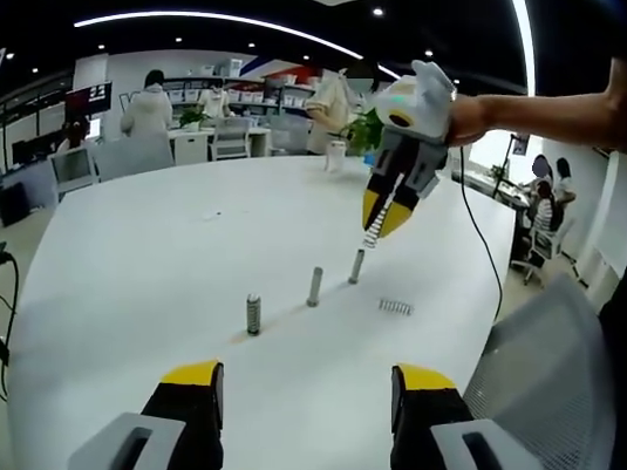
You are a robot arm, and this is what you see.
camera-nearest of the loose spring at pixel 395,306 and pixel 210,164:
The loose spring at pixel 395,306
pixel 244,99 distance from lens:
4735 mm
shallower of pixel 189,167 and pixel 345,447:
Pixel 345,447
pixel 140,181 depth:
766 mm
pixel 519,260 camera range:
2362 mm
